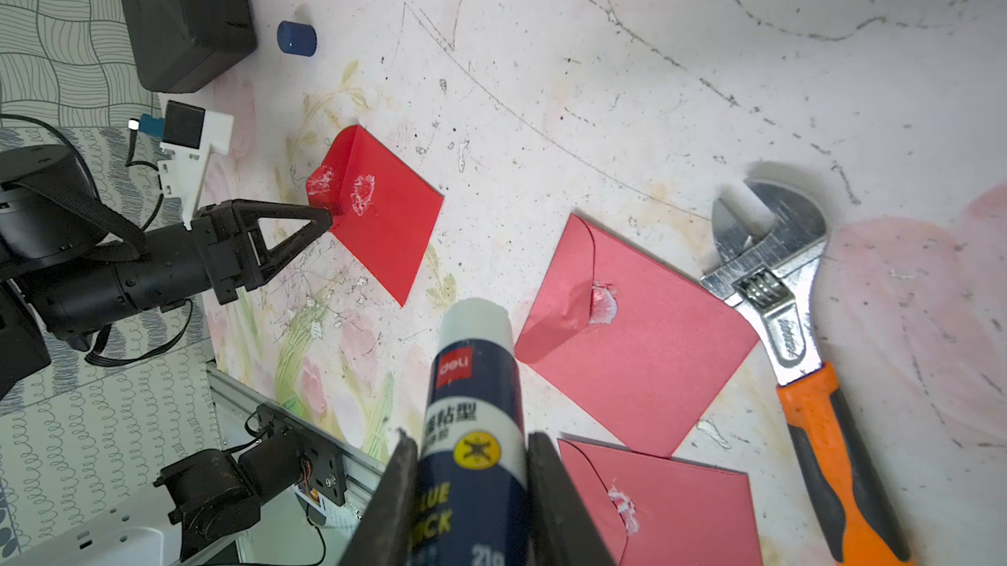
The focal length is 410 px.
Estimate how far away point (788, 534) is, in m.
0.21
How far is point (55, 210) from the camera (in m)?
0.26
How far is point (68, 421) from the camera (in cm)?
59.4
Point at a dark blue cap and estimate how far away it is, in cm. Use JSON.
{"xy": [296, 37], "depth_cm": 35.7}
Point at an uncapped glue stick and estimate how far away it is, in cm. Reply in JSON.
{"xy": [473, 375], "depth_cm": 9.7}
